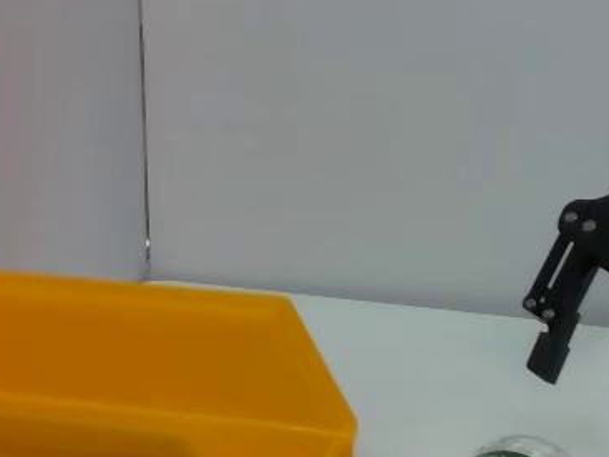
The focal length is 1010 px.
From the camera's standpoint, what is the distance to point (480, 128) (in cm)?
76.6

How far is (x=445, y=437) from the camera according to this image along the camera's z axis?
1.919 ft

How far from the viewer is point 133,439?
1.110 ft

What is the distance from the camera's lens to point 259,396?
1.532 feet

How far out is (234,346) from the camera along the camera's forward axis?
0.46m

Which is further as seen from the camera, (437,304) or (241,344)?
(437,304)

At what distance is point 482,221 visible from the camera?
784mm

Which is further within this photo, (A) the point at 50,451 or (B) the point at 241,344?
(B) the point at 241,344

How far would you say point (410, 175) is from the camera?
2.582 feet

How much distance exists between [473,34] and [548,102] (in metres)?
0.07

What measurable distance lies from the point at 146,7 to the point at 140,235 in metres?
0.18

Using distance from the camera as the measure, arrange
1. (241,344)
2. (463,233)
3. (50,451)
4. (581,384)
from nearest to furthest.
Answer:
(50,451)
(241,344)
(581,384)
(463,233)

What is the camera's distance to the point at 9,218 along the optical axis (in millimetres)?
647

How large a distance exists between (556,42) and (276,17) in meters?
0.21

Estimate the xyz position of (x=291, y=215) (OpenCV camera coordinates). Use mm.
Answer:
(-11, -11, 818)

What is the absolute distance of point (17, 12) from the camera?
63.9 cm

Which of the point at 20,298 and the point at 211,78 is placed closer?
the point at 20,298

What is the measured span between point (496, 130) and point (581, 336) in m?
0.17

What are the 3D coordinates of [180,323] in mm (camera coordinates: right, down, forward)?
(-57, 44, 465)

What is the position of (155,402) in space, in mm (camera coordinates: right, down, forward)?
(-70, 82, 476)

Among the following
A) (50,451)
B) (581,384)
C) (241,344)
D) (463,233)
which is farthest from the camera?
(463,233)

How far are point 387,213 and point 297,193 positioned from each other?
74 millimetres

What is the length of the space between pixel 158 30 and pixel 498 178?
0.945 ft
